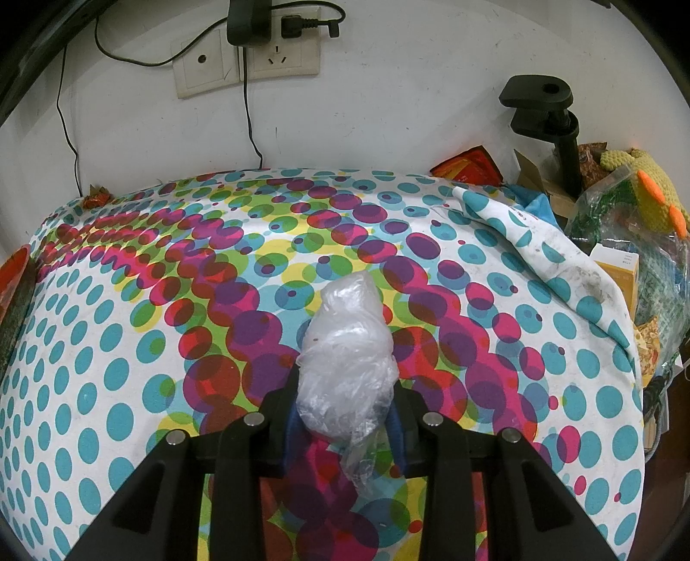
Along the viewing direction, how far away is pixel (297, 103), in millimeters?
228 mm
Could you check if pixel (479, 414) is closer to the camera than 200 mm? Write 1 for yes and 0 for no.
1
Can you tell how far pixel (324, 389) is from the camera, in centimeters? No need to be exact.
9 cm
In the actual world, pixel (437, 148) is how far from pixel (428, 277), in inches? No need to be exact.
7 in
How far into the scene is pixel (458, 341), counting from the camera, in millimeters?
142 mm
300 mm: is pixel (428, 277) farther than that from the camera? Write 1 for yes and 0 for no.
0
